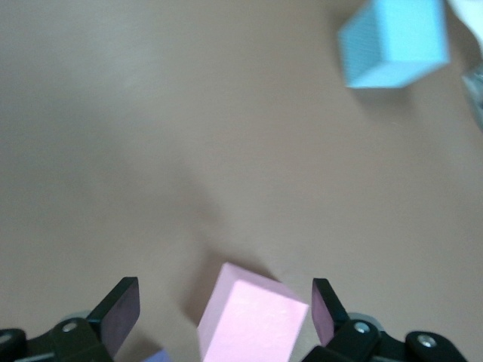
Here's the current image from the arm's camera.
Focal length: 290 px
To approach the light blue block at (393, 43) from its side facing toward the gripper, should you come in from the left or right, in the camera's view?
Left
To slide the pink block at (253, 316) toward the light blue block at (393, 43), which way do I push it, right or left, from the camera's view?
Right
